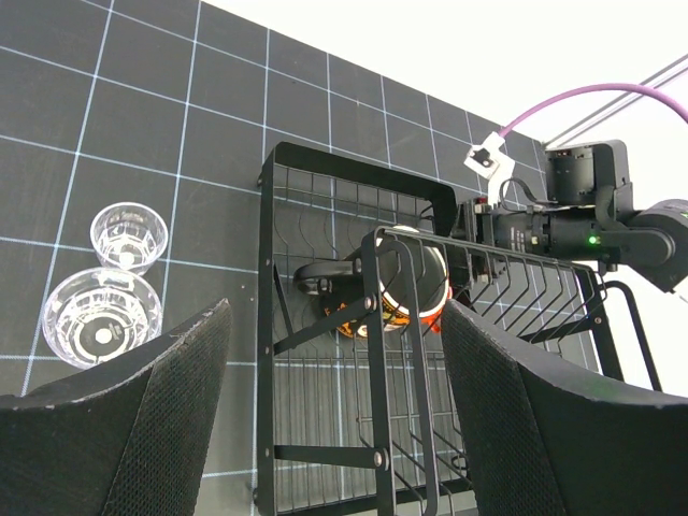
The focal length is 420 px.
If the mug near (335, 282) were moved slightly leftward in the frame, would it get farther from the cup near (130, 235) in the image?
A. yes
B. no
B.
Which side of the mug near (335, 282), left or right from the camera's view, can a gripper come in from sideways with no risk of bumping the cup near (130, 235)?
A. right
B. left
A.
